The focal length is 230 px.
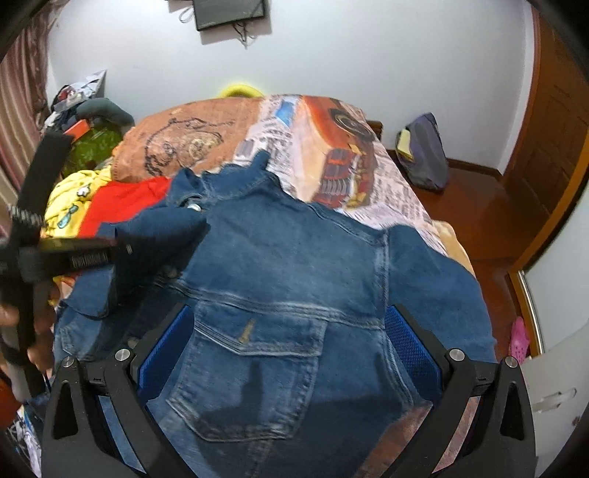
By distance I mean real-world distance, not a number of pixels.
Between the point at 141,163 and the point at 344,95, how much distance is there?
46.78 inches

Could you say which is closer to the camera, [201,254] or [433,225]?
[201,254]

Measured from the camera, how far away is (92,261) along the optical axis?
0.348 ft

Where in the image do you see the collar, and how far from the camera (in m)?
(236,177), 0.337 m

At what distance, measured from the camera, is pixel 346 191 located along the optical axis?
1.297 ft

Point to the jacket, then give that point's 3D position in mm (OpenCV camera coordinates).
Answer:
[280, 294], at (-8, 54, 232)

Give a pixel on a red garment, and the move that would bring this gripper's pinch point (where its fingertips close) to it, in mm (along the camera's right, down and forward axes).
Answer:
(125,206), offset (-359, -117, 277)

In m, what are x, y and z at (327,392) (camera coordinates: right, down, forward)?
(0.033, 0.124, 0.157)

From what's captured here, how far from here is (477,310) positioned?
204 mm

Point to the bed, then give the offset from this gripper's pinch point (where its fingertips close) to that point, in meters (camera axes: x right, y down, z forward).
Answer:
(401, 206), offset (0.192, -0.098, 0.219)

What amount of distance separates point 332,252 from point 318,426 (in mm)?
184

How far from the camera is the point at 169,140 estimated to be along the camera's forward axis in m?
0.506

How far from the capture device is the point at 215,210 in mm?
303

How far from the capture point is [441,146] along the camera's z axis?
1.078 meters

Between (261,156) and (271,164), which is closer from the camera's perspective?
(261,156)

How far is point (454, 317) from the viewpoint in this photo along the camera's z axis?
192 mm

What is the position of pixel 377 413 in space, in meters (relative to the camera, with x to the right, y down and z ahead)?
(0.073, 0.138, 0.135)

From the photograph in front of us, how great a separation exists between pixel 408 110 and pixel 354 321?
149.5 cm

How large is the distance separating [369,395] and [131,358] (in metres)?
0.175

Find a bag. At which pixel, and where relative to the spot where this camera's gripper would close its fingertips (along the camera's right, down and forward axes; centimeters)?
(423, 154), offset (79.9, -55.3, 96.1)

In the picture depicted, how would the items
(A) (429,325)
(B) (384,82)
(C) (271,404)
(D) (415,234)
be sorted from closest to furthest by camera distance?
(C) (271,404)
(A) (429,325)
(D) (415,234)
(B) (384,82)

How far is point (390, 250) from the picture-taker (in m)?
0.240
